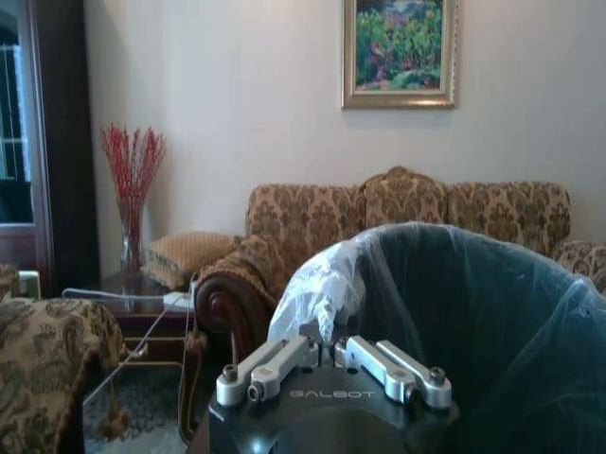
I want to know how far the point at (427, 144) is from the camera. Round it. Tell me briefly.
2.2 meters from the camera.
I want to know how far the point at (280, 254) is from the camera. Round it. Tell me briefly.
1.6 meters from the camera.
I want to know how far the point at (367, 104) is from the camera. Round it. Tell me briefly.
2.2 meters from the camera.
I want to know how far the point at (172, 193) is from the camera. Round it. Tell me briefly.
2.2 meters from the camera.
